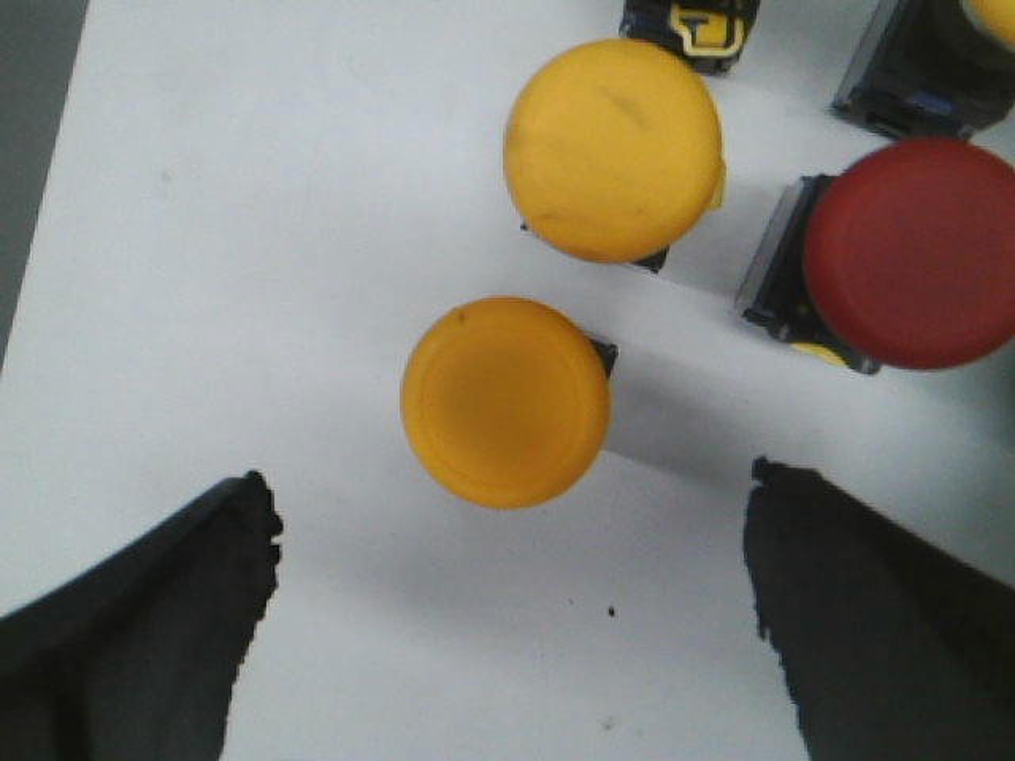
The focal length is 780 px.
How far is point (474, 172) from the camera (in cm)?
21.3
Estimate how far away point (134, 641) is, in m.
0.08
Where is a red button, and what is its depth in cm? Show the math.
Position in the image: (911, 233)
Opposite edges: (909, 140), (909, 367)
Apparent size = 367 - 140 = 227 px
Actual size ≈ 3.8 cm
Distance from the camera = focal length · actual size / apparent size = 780 · 3.8 / 227 = 13.1 cm
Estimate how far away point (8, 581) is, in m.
0.24
